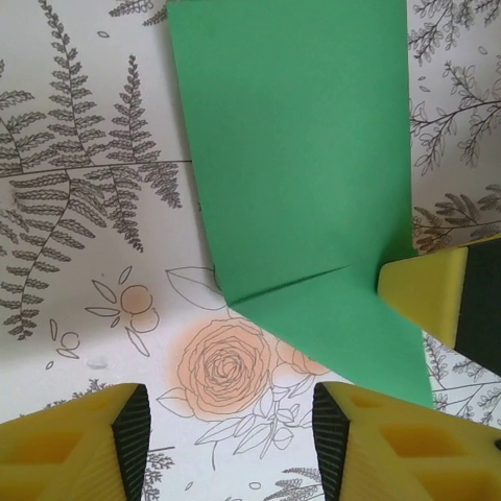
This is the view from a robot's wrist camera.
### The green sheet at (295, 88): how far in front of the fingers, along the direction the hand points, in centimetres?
Approximately 8.8 cm

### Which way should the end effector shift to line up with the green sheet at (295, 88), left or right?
Right

